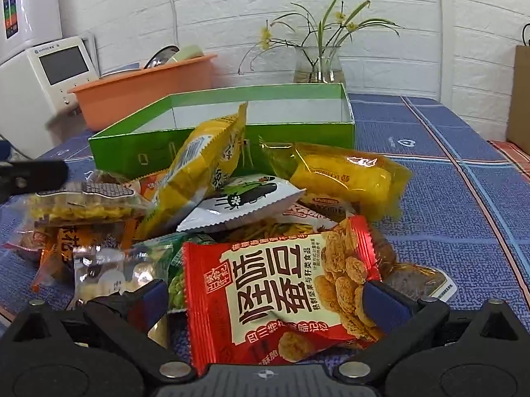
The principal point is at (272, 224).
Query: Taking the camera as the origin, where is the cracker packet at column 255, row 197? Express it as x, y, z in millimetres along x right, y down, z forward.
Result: [-8, -6, 191]
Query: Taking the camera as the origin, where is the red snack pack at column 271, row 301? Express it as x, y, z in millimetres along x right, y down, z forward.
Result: [1, 43, 136]
